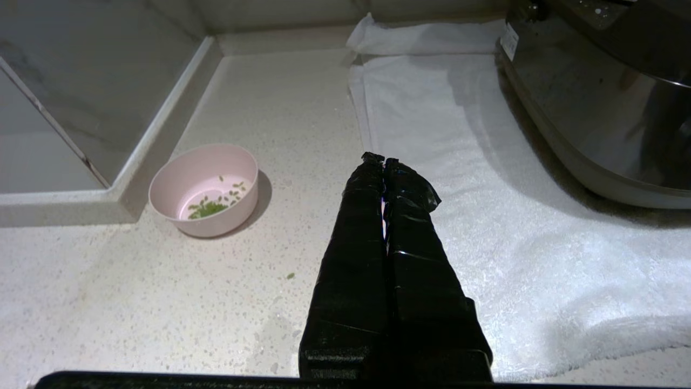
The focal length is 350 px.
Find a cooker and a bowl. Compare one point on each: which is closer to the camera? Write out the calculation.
Cooker: at (594, 108), depth ≈ 30.0 cm
Bowl: at (204, 189), depth ≈ 43.0 cm
Comparison: 30.0 < 43.0
Answer: cooker
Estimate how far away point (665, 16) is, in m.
0.24
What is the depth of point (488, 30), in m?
0.61
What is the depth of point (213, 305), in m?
0.33
